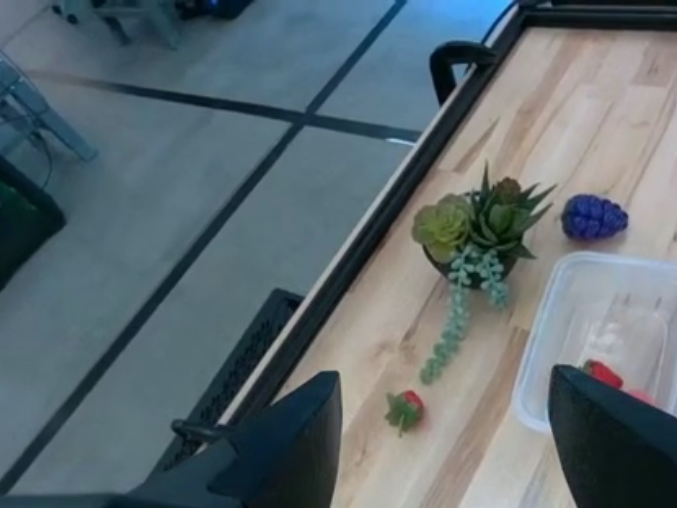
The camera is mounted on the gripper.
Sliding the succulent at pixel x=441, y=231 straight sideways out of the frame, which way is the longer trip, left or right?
left
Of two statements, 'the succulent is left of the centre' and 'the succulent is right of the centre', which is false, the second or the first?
the first
